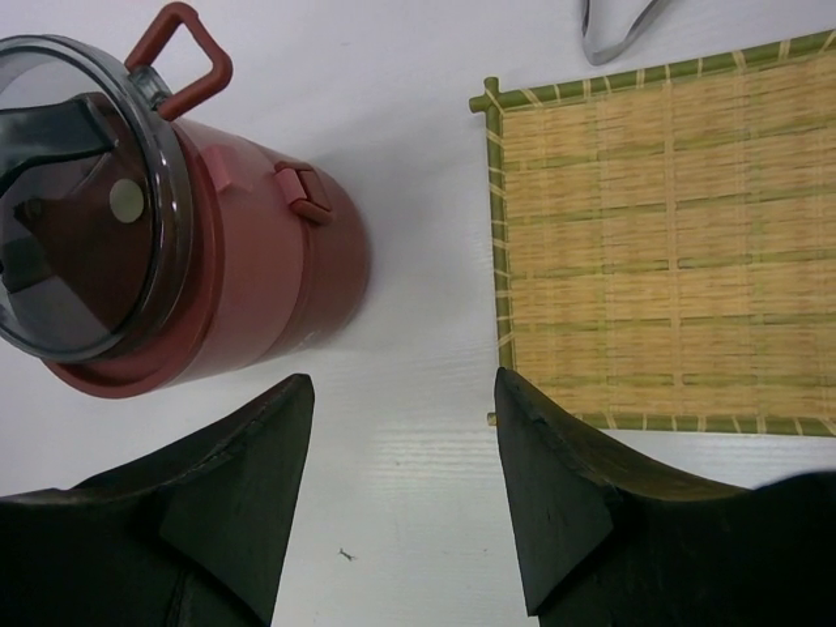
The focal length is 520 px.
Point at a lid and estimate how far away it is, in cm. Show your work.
Location: (97, 221)
Opposite edges: (114, 59), (114, 354)
Size in pixels = 354 - 59 = 295 px
Real size: about 12.5 cm
Distance from the camera = focal length * real size / size in pixels = 520 * 12.5 / 295 = 22.0 cm
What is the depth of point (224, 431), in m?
0.099
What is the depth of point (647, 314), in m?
0.308
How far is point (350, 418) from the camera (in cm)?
39.2
